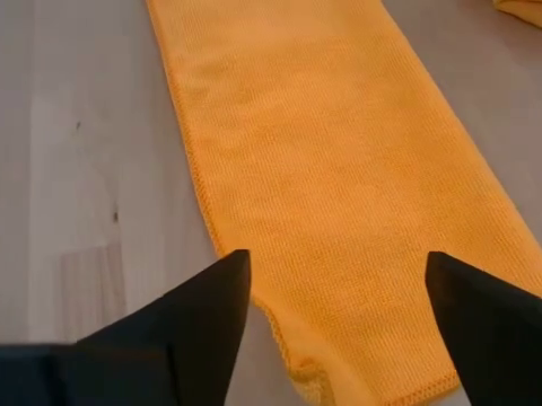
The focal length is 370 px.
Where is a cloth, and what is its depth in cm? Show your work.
Location: (346, 182)
Opposite edges: (215, 246), (446, 105)
Span in the image = √((446 - 215)² + (246 - 105)²) = 271 px
True span ≈ 17.0 cm
Distance = focal length × true span / span in the image = 370 × 17.0 / 271 = 23.2 cm
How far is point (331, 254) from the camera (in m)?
0.199
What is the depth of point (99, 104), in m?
0.235
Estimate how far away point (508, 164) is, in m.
0.233
